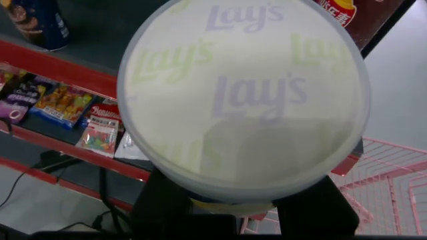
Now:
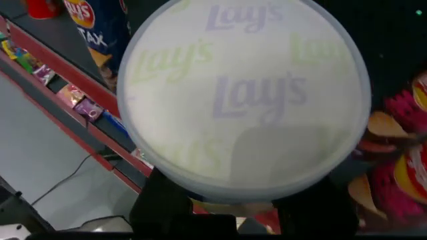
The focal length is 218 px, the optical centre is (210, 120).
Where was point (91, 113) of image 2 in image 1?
[12, 114]
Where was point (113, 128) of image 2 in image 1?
[47, 124]
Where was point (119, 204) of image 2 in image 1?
[75, 215]
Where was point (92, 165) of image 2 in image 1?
[29, 183]
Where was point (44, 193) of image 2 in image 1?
out of view
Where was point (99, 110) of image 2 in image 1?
[22, 109]
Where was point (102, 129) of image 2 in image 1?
[34, 129]
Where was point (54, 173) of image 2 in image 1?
out of view
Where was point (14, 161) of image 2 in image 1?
out of view
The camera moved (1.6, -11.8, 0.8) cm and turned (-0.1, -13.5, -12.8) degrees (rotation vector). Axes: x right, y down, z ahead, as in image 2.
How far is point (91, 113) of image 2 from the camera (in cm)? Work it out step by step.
In image 1: (12, 114)
Lens distortion: small
Without the rotation = (12, 114) rotated by (0.1, 13.5, 12.8) degrees = (95, 83)
Parallax in y = 83 - 113 = -30 px
Pixels from centre = 83 - 120 = -37 px
Depth = (focal length * move down - pixels from centre * move ahead) / parallax = (218 * (-11.8) - (-37) * 0.8) / (-30) = (-2572.4 - (-29.6)) / (-30) = -2542.8 / (-30) = 84.8 cm
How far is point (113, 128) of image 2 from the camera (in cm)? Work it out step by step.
In image 1: (47, 124)
Lens distortion: small
Without the rotation = (47, 124) rotated by (0.1, 13.5, 12.8) degrees = (119, 97)
Parallax in y = 97 - 128 = -31 px
Pixels from centre = 97 - 120 = -23 px
Depth = (focal length * move down - pixels from centre * move ahead) / parallax = (218 * (-11.8) - (-23) * 0.8) / (-31) = (-2572.4 - (-18.4)) / (-31) = -2554 / (-31) = 82.4 cm
